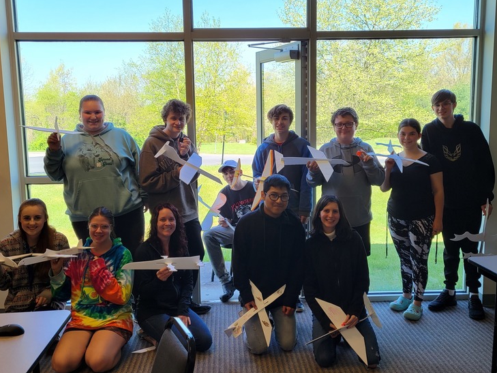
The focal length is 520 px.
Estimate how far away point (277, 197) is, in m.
3.41
